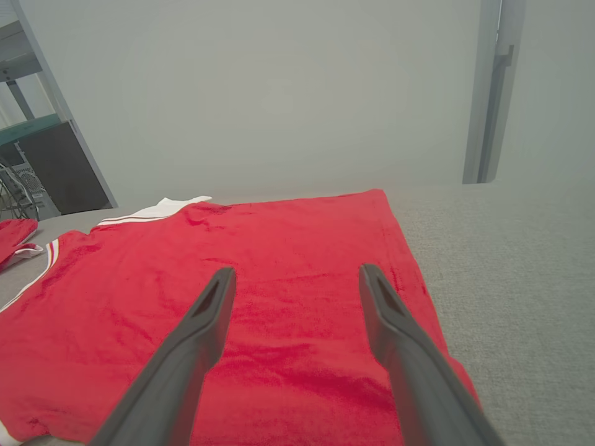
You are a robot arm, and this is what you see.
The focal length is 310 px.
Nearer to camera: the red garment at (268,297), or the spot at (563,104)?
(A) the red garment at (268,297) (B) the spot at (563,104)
A
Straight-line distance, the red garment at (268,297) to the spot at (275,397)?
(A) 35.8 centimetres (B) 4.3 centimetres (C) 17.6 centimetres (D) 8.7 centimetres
D
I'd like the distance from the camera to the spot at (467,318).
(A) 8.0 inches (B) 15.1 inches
A
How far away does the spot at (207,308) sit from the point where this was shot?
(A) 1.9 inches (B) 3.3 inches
B
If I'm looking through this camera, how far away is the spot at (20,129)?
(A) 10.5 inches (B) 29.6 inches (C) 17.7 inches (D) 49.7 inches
D
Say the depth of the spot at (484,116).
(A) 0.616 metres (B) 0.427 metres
A
